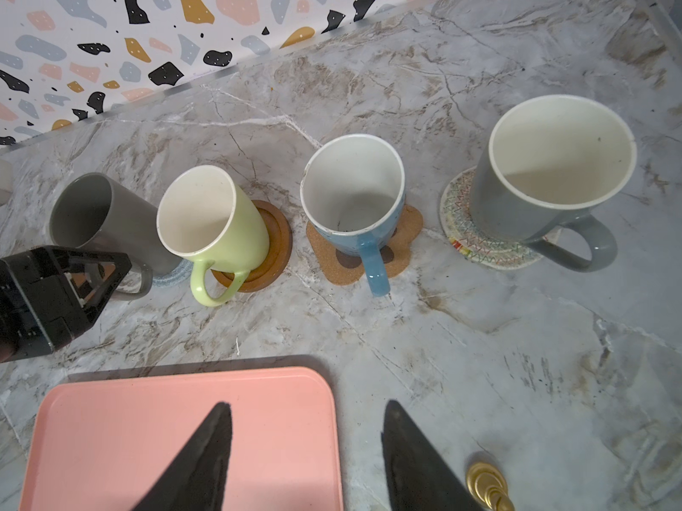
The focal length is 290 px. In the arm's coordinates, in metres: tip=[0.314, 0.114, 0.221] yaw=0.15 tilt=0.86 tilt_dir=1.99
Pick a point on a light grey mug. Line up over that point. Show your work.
Light grey mug: pixel (558, 158)
Where the gripper would land: (366, 382)
Error right in the image ≈ 0.170 m
Error up in the image ≈ 0.157 m
Image right, in the arm's axes = (cos(yaw), sin(yaw)) = (cos(0.15), sin(0.15)) = (0.989, 0.149)
Image up, in the arm's axes = (-sin(yaw), cos(yaw)) = (-0.149, 0.989)
Move = error right · image right + error up · image up = 0.170 · (0.989, 0.149) + 0.157 · (-0.149, 0.989) = (0.145, 0.181) m
Target = tip + move = (0.314, 0.114) + (0.145, 0.181) = (0.459, 0.295) m
Length of the move = √(0.145² + 0.181²) = 0.232 m
Lined up already (within 0.02 m)? 0.232 ≥ 0.02, so no
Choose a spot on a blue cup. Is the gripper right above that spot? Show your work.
Blue cup: pixel (354, 171)
Where the gripper would land: (366, 382)
Error right in the image ≈ 0.010 m, ignoring height (the point only appears left of the landing spot because of the viewpoint)
Error up in the image ≈ 0.172 m
Image right, in the arm's axes = (cos(yaw), sin(yaw)) = (cos(0.15), sin(0.15)) = (0.989, 0.149)
Image up, in the arm's axes = (-sin(yaw), cos(yaw)) = (-0.149, 0.989)
Move = error right · image right + error up · image up = 0.010 · (0.989, 0.149) + 0.172 · (-0.149, 0.989) = (-0.016, 0.172) m
Target = tip + move = (0.314, 0.114) + (-0.016, 0.172) = (0.298, 0.286) m
Length of the move = √((-0.016)² + 0.172²) = 0.173 m
Lined up (within 0.02 m)? 0.173 ≥ 0.02, so no
